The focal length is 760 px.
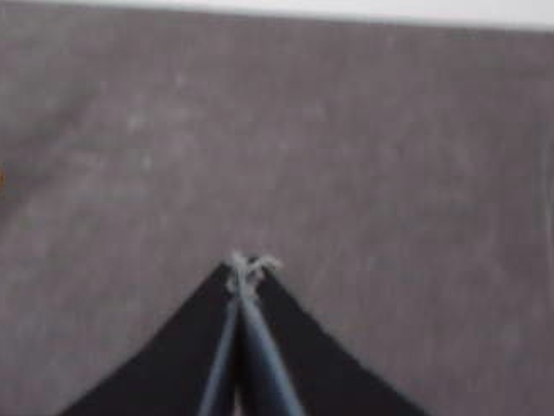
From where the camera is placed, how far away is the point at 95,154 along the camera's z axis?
48.8cm

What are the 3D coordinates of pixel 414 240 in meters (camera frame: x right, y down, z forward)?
(0.075, 0.018, 0.423)

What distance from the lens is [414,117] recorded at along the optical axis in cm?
55.6

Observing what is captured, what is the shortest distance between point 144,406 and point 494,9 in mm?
735

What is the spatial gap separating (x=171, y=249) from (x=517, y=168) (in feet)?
0.77

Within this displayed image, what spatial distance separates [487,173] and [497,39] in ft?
0.89

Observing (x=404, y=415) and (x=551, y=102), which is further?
(x=551, y=102)

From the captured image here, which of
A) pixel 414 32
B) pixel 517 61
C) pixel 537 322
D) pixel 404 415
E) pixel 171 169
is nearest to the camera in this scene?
pixel 404 415

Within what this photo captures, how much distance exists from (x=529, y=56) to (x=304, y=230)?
1.161 feet

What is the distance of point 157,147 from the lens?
50.1 centimetres

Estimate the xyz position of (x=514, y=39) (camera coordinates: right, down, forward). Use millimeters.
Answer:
(223, -158, 714)

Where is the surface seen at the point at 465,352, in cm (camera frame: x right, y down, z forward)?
(8.3, 6.3, 35.1)

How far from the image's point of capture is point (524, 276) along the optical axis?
400mm

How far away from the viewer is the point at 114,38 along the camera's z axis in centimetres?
67.4

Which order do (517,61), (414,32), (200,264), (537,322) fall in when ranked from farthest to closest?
1. (414,32)
2. (517,61)
3. (200,264)
4. (537,322)

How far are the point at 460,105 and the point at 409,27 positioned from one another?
7.25 inches

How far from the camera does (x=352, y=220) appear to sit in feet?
1.44

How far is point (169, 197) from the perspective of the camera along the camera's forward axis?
450 mm

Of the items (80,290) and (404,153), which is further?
(404,153)

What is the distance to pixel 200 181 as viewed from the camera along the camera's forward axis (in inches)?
18.39

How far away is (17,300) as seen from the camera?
1.198ft

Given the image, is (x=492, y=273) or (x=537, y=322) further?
(x=492, y=273)
